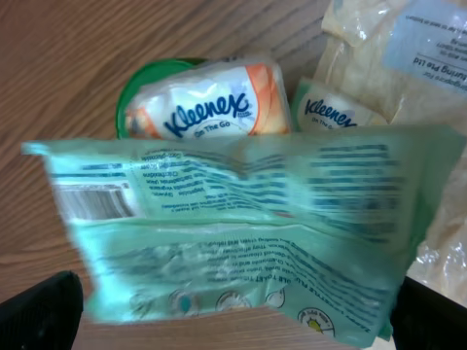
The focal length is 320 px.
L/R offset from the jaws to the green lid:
3 cm to the left
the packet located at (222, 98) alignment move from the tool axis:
1 cm to the left, then 5 cm up
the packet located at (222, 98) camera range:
12 cm
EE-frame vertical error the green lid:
6 cm up
